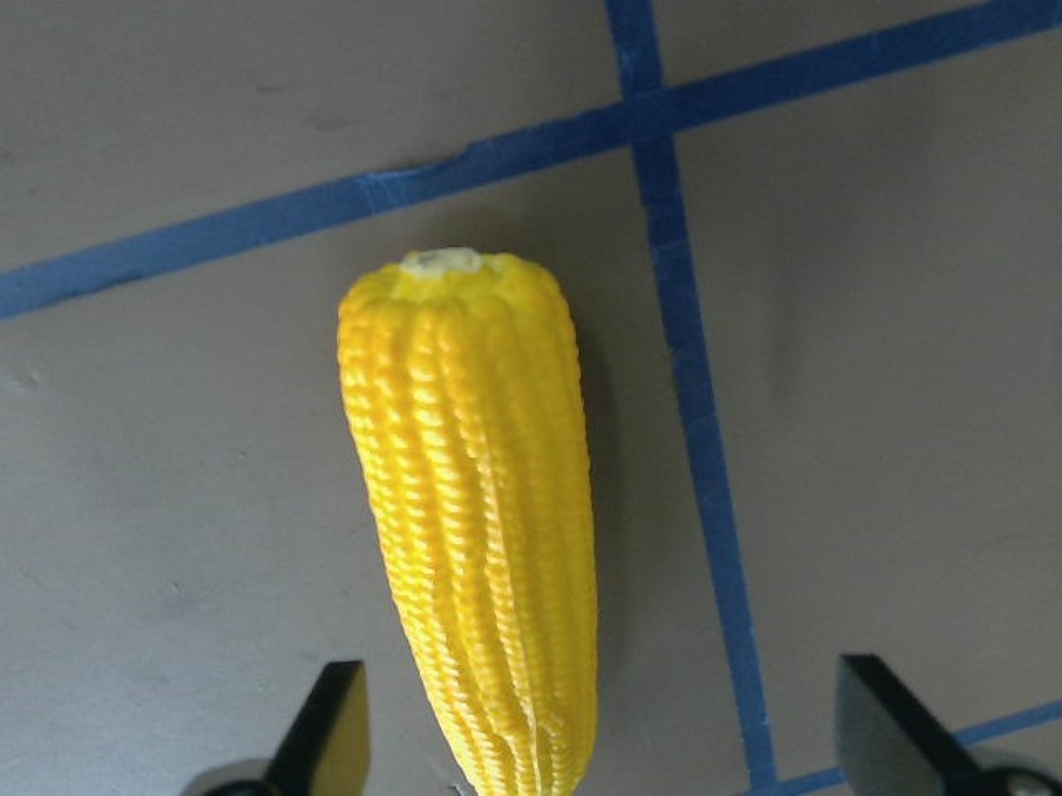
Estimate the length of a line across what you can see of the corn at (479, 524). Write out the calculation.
Real size ≈ 4.9 cm
Endpoints: (378, 536), (589, 512)
Size in pixels = √((589 - 378)² + (536 - 512)²) = 212 px
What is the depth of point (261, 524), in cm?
20.8
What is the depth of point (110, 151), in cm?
16.6
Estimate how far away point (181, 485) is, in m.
0.201
